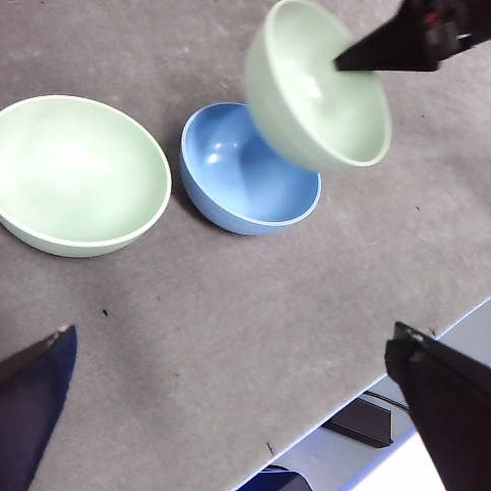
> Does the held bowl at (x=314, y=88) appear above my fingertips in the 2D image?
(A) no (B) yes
(B)
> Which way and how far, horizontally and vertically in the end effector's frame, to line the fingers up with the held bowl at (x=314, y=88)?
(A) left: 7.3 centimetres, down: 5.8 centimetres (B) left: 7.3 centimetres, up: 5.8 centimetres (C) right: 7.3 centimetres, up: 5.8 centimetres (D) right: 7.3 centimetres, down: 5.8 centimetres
(C)
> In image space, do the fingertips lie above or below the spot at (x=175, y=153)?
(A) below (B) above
(A)
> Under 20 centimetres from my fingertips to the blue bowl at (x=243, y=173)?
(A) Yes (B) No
(B)
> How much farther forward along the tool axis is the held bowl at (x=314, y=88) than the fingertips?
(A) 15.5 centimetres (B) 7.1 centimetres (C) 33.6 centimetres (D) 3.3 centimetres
(C)
